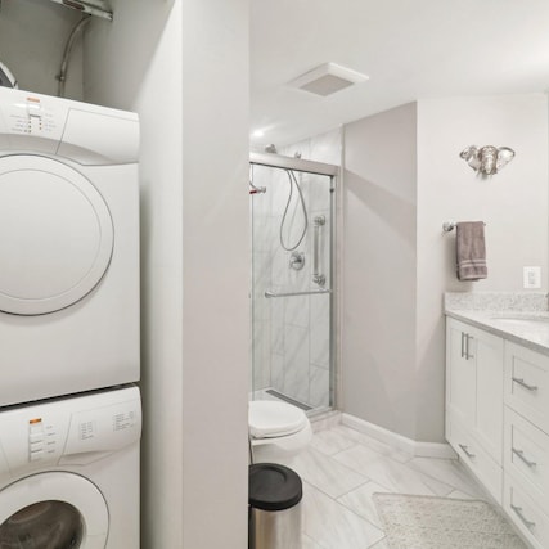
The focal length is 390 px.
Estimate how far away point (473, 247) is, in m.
2.379
